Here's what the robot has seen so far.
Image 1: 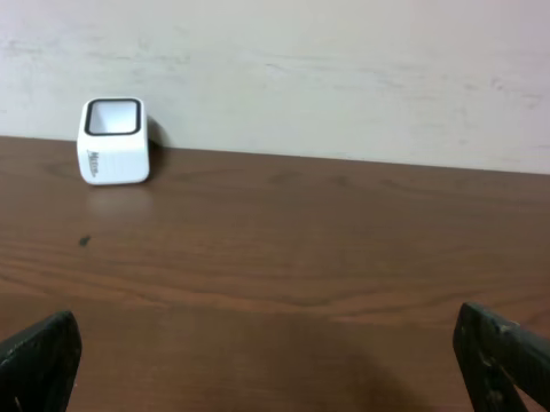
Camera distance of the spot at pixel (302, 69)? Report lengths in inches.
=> 21.4 inches.
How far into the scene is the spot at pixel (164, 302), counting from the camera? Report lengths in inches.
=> 12.5 inches.
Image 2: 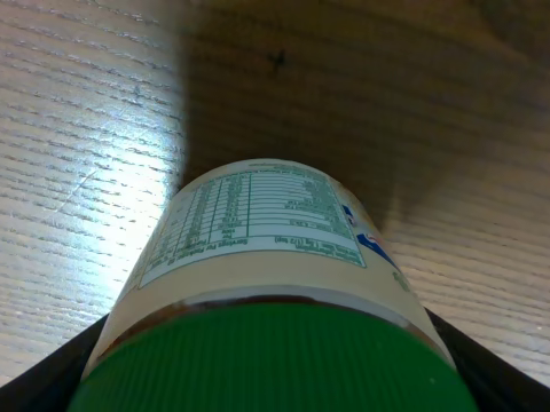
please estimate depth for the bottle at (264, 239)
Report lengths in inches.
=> 2.5 inches.
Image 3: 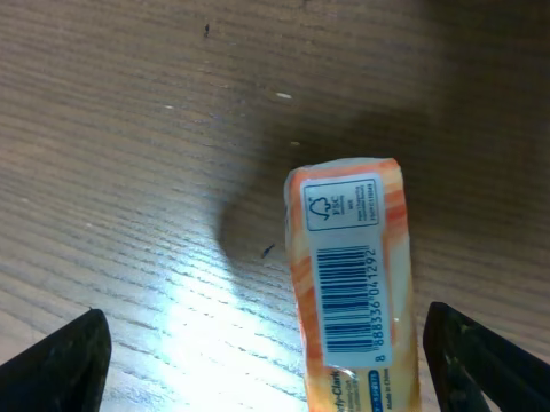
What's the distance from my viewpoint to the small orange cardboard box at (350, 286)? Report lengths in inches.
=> 3.4 inches.
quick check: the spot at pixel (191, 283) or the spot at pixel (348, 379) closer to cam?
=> The spot at pixel (348, 379).
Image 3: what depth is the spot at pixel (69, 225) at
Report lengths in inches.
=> 5.9 inches.
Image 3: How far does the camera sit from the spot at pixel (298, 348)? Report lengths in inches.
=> 5.7 inches.
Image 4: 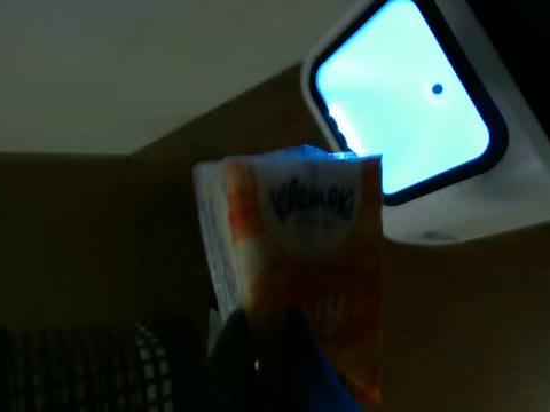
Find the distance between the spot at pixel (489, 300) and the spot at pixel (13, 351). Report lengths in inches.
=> 22.7 inches.
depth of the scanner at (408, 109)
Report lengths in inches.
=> 6.2 inches.
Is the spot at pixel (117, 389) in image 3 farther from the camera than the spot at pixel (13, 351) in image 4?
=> No.
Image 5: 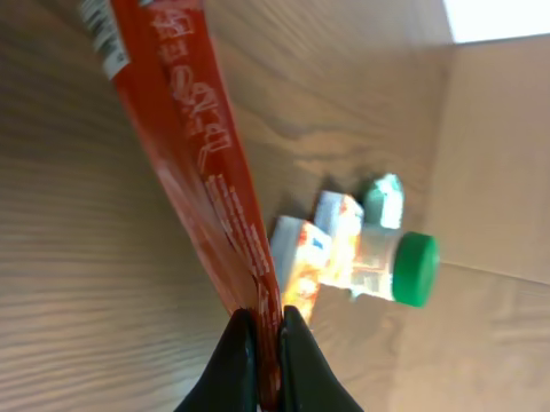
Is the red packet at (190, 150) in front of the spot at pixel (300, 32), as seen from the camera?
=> Yes.
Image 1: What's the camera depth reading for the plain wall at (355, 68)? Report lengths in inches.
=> 21.3 inches.
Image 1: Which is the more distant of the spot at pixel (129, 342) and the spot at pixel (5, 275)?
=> The spot at pixel (5, 275).
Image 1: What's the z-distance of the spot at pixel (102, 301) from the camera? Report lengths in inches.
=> 12.4 inches.
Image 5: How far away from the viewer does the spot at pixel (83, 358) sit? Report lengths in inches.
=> 6.2 inches.
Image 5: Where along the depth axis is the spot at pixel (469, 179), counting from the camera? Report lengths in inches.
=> 26.1 inches.
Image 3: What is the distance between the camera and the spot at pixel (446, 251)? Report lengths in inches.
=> 5.3 inches.
